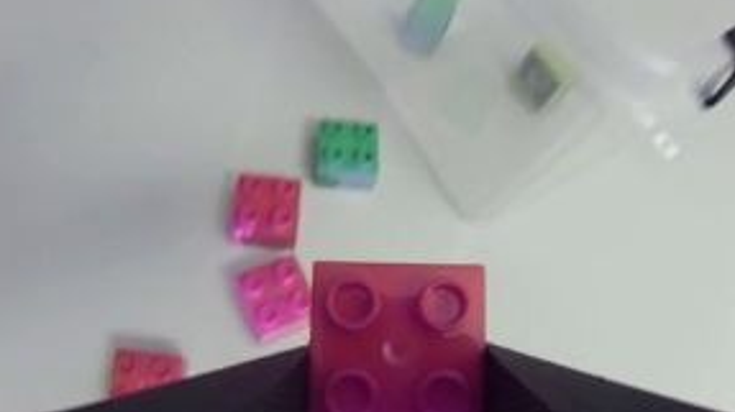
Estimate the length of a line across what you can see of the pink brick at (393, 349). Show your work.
True size ≈ 3.0 cm
Opposite edges: (310, 347), (482, 352)
Apparent size = sqrt((482 - 310)^2 + (352 - 347)^2) = 172 px
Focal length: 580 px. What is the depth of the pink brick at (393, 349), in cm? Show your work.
Depth = focal length * true size / apparent size = 580 * 3.0 / 172 = 10.1 cm
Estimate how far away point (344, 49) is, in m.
0.351
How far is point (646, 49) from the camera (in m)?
0.149
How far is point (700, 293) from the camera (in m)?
0.332
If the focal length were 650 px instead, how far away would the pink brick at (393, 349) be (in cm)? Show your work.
Depth = focal length * true size / apparent size = 650 * 3.0 / 172 = 11.3 cm
